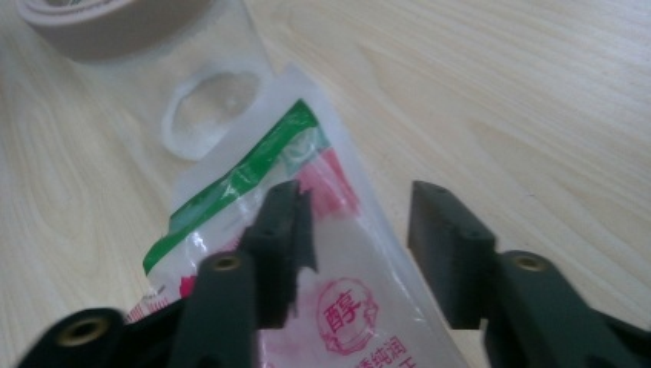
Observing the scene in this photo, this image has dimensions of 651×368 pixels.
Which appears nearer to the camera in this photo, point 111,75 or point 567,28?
point 111,75

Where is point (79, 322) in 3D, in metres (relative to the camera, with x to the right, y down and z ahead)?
(-0.041, 0.023, 0.056)

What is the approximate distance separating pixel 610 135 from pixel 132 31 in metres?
0.20

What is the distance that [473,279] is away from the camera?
2.79 inches

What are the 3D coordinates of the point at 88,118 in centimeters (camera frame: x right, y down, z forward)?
(-16.4, -4.5, 23.0)

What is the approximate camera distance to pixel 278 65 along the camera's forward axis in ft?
0.71

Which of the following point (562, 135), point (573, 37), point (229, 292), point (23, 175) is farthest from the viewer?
point (23, 175)

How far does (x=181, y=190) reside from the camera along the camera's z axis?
182 millimetres

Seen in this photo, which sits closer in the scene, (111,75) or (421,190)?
(421,190)

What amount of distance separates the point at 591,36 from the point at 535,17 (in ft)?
0.10

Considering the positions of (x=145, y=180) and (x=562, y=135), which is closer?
(x=562, y=135)

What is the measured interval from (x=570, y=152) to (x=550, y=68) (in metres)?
0.05

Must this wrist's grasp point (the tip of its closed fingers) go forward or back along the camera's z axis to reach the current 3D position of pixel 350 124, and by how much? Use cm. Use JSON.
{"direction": "forward", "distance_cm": 7.0}

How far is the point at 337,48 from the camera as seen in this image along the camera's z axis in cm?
21.4

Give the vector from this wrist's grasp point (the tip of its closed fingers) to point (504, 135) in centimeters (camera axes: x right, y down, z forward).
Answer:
(7.9, -3.0, 4.9)

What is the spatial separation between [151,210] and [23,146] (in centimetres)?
13.1

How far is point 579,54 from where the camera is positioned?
0.575 ft

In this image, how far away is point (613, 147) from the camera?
5.83 inches

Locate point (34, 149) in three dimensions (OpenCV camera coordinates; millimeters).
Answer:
(-199, -23, 227)

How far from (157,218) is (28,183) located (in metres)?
0.11

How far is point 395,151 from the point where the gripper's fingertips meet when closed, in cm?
6.7

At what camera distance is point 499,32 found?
193mm

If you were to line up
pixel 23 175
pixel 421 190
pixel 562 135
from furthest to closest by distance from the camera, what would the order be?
pixel 23 175 > pixel 562 135 > pixel 421 190

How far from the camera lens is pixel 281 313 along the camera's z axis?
0.07 m

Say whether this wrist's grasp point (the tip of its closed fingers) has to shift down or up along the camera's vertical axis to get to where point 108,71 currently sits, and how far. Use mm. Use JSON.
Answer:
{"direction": "up", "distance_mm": 51}

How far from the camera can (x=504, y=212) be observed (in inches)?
5.69

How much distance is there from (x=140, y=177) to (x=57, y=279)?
6.7 cm
